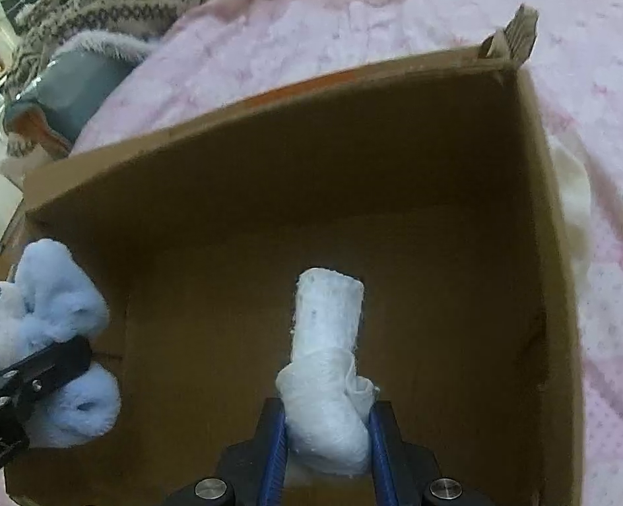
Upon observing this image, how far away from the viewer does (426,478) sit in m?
0.075

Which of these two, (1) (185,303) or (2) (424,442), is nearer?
(2) (424,442)

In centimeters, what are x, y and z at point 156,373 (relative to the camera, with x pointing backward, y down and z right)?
(-26.0, 8.1, -10.9)

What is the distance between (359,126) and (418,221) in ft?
0.266

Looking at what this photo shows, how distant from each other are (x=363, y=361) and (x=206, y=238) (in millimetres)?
135

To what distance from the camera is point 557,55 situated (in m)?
0.360

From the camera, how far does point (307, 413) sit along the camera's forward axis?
10.2 centimetres

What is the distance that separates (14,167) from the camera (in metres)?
0.750

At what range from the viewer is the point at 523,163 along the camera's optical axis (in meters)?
0.130

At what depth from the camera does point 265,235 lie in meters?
0.254

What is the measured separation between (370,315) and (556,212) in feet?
0.423

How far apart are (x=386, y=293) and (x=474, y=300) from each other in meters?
0.047

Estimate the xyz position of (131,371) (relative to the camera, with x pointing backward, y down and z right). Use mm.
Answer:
(-272, 84, -136)

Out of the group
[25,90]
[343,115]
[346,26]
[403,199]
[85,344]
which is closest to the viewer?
[343,115]

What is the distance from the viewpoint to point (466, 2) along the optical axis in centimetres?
54.9

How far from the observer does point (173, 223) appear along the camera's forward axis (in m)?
0.243

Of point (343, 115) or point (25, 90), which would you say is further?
point (25, 90)

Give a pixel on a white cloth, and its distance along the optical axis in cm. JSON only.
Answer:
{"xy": [574, 197], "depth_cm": 21.7}

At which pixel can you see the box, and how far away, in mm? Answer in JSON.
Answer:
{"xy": [551, 263], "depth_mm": 101}

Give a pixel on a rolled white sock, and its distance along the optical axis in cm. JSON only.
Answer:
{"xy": [330, 369], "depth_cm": 10.9}
